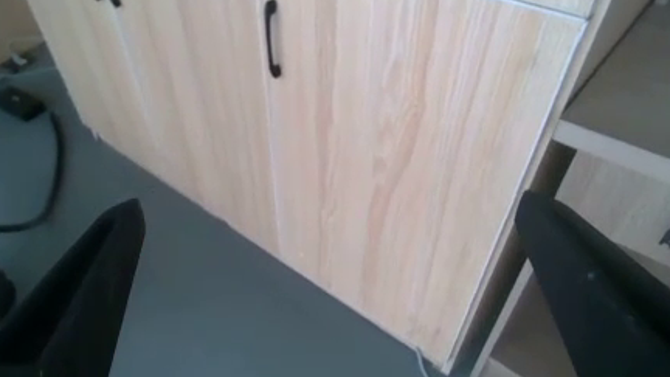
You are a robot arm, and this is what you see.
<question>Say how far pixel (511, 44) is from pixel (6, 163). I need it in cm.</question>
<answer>129.8</answer>
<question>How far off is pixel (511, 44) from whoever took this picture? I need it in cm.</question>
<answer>56.7</answer>
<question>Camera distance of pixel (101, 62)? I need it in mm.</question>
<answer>1072</answer>
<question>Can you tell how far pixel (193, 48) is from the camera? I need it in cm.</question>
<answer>86.5</answer>
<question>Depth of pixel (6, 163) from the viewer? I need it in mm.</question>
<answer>1303</answer>
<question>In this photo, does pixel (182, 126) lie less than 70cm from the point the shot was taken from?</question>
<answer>No</answer>
